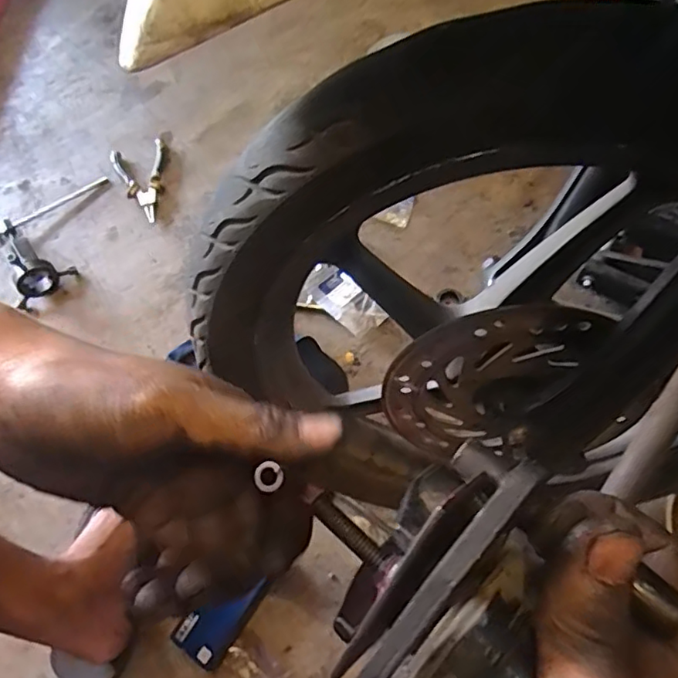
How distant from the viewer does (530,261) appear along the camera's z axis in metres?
0.39

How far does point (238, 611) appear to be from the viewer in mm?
618

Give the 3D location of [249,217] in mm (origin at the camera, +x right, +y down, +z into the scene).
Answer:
(-52, -71, 340)

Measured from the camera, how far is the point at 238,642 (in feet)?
2.07

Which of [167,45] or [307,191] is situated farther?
[307,191]

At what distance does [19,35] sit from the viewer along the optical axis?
1.11 metres

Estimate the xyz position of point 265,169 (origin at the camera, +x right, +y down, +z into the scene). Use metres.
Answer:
(-0.041, -0.095, 0.326)

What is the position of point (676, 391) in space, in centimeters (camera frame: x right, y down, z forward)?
(11.9, 1.9, 20.4)

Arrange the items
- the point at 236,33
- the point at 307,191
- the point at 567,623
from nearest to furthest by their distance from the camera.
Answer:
the point at 567,623 < the point at 307,191 < the point at 236,33

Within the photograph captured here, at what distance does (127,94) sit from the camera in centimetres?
96.8

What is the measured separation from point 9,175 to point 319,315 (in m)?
0.59

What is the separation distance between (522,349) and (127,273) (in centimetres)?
65.9

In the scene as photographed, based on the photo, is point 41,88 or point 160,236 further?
point 41,88

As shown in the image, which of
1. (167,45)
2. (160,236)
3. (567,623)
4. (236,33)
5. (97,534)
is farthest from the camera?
(236,33)

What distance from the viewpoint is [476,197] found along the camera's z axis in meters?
0.81

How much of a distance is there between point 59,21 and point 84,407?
44.94 inches

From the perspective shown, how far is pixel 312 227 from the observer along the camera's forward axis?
34.7cm

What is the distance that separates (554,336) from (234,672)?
1.641 ft

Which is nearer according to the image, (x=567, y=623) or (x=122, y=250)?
(x=567, y=623)

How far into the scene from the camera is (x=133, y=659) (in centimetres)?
64.0

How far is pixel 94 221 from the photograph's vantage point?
89.3cm

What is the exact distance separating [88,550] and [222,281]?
0.38m

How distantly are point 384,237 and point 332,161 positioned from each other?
19.98 inches
